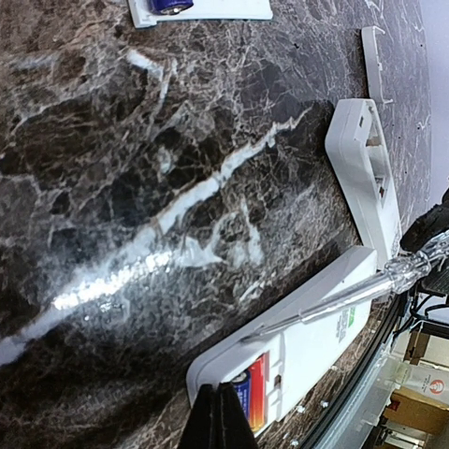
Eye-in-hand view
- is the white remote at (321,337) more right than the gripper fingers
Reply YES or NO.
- YES.
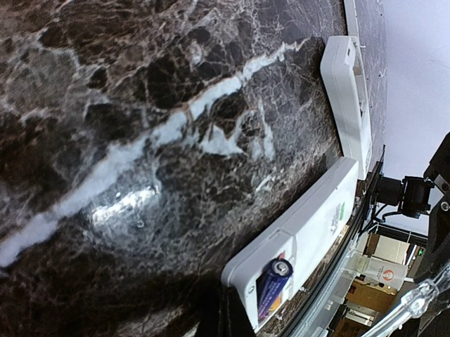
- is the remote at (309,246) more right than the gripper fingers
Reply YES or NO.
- YES.
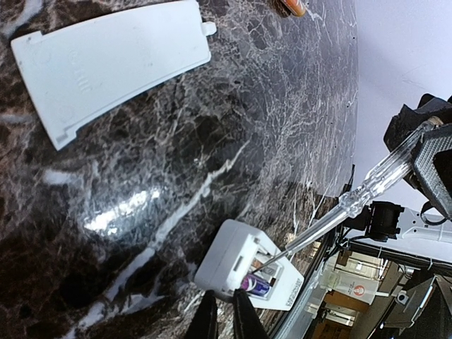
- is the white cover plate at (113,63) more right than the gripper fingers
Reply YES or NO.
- NO.
